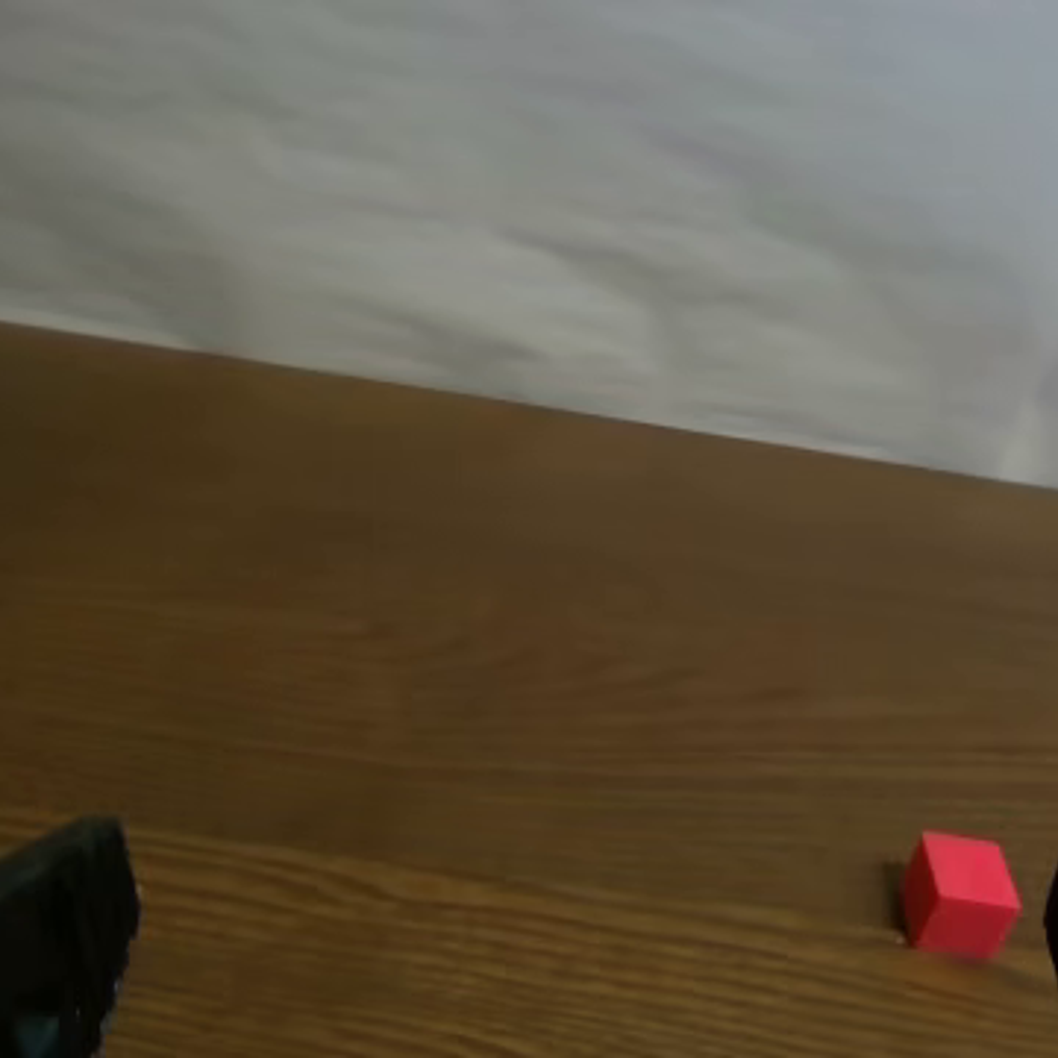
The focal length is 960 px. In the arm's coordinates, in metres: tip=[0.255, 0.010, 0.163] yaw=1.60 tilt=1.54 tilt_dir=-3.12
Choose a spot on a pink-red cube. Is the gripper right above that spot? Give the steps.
Pink-red cube: at (962, 889)
Where the gripper would land: below the image
Error right in the image ~ 0.134 m
Error up in the image ~ 0.146 m
Image right, in the arm's axes = (cos(yaw), sin(yaw)) = (cos(1.60), sin(1.60)) = (-0.029, 1.000)
Image up, in the arm's axes = (-sin(yaw), cos(yaw)) = (-1.000, -0.029)
Move = error right * image right + error up * image up = 0.134 * (-0.029, 1.000) + 0.146 * (-1.000, -0.029) = (-0.150, 0.130) m
Target = tip + move = (0.255, 0.010) + (-0.150, 0.130) = (0.105, 0.140) m
Length of the move = sqrt((-0.150)**2 + 0.130**2) = 0.198 m
Lined up (within 0.02 m)? 0.198 >= 0.02, so no
